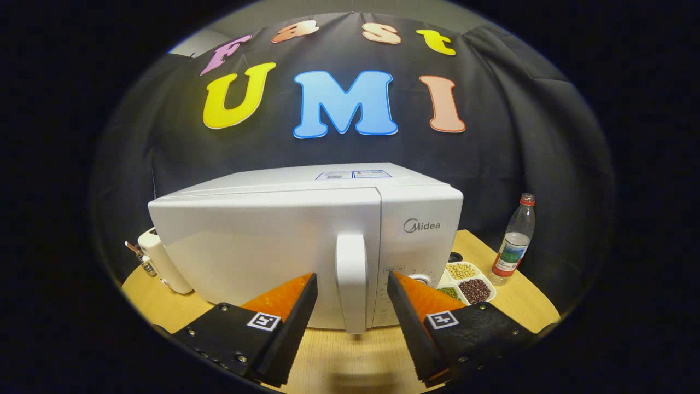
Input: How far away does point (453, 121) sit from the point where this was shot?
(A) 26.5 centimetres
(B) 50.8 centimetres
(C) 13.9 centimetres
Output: (B)
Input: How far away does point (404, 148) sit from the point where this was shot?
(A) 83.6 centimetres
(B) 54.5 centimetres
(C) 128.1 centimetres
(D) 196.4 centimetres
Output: (B)
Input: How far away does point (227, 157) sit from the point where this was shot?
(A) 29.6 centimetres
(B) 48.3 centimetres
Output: (B)
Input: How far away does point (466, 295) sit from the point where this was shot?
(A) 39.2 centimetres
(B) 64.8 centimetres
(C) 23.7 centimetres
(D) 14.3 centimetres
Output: (C)
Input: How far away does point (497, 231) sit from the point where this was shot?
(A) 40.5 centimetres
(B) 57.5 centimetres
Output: (B)
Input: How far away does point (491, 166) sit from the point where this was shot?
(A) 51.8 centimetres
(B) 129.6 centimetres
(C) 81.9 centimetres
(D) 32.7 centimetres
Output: (A)
